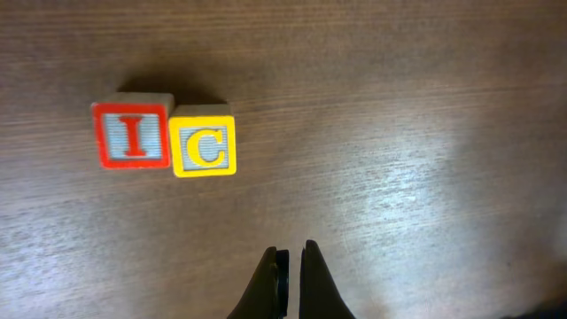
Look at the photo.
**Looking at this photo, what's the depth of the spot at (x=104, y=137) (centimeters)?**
That's 12.6 centimeters.

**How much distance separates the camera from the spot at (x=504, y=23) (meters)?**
It's roughly 0.179 meters from the lens.

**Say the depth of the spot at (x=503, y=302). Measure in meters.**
Estimated at 0.288 meters.

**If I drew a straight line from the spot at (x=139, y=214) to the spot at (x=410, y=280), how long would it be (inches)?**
About 8.7 inches.

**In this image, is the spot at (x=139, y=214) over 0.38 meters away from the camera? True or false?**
false

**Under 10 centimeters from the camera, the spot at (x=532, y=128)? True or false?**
false

